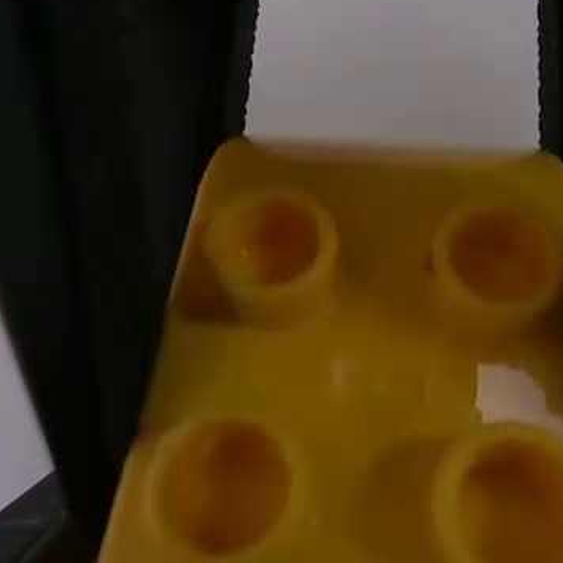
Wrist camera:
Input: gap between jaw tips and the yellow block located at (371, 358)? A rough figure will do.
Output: 42 mm
